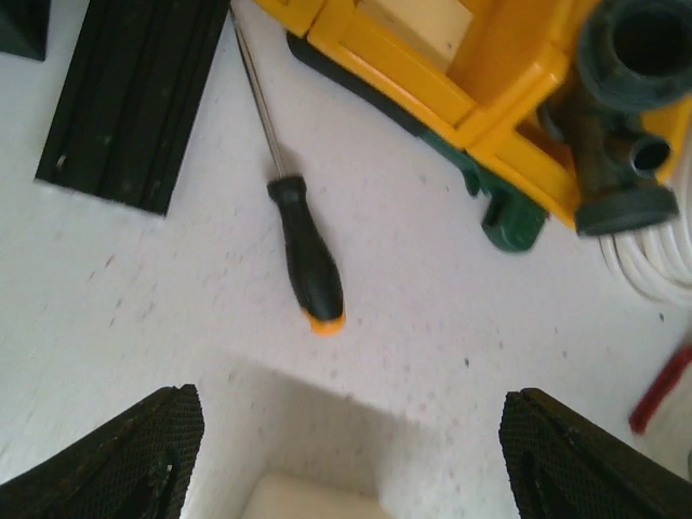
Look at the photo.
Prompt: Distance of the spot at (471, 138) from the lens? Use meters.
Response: roughly 0.266 m

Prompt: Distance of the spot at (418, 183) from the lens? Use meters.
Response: roughly 0.296 m

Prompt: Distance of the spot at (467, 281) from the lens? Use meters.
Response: roughly 0.316 m

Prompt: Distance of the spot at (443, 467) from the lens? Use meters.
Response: roughly 0.319 m

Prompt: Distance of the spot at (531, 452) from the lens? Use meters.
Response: roughly 0.081 m

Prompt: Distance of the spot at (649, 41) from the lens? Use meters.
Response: roughly 0.225 m

